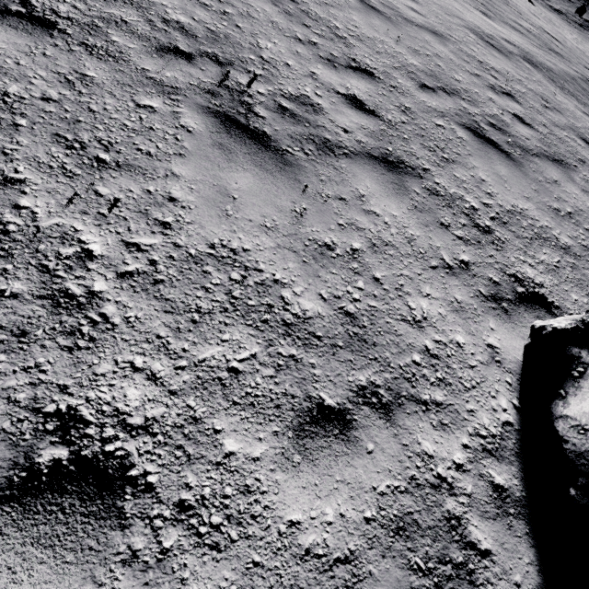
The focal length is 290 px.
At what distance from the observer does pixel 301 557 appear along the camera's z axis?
59.7 inches

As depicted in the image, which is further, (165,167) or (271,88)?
(271,88)

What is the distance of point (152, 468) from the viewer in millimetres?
1508

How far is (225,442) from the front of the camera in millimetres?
1667

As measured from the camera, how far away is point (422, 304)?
2.67 meters

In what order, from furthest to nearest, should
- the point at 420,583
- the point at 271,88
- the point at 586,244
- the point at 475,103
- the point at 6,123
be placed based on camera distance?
the point at 475,103 > the point at 586,244 > the point at 271,88 > the point at 6,123 > the point at 420,583

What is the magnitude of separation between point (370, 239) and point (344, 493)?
2.09 m

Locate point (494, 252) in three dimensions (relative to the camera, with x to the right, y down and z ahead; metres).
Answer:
(2.31, -0.48, 3.40)

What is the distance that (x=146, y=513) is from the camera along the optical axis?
4.65 feet

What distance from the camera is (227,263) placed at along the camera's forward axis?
225cm

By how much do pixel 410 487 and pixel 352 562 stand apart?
0.55m

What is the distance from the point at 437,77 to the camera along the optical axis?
547cm

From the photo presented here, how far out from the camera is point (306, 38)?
14.9 feet

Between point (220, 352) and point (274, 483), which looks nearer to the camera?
point (274, 483)

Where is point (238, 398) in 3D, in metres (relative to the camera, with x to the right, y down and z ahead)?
(-0.34, 0.64, 1.81)

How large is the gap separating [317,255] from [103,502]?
6.85 ft

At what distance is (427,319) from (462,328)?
1.21 feet

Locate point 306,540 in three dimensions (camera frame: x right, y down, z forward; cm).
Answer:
(6, 130, 156)

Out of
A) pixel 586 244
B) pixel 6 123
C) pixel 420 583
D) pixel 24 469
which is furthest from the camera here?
pixel 586 244

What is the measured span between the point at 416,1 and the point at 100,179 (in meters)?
10.2

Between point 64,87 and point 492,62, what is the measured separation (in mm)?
9170

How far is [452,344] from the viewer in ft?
8.32

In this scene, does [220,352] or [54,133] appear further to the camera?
[54,133]
